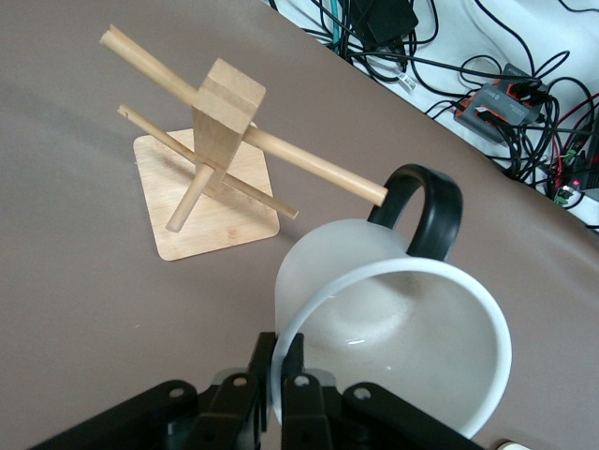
(1) Along the optical axis, what's the offset from the spot at pixel x=87, y=183 to the spot at pixel x=504, y=279? Measure in inches. Answer in JSON.
Solution: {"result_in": 6.7}
(2) Tell me how far into the scene the spot at pixel x=547, y=246 sits, measured from the camera. Measure in inches. Answer in JSON.
Solution: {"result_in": 25.3}
(3) Can you tell how far the spot at pixel x=18, y=261 is from the camera? Measure in inches. Answer in JSON.
Solution: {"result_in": 16.8}
(4) Depth check: which is nearer the camera, the spot at pixel x=368, y=113 or the spot at pixel x=280, y=376? Answer in JSON.
Solution: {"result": "spot at pixel x=280, y=376"}
(5) What's the camera's distance to the spot at pixel x=446, y=51? Measure in inches. Answer in JSON.
Solution: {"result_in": 23.5}
(6) What's the 3D distance the spot at pixel x=547, y=246 to the spot at pixel x=87, y=183? Measure in inches. Answer in JSON.
Solution: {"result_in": 29.1}
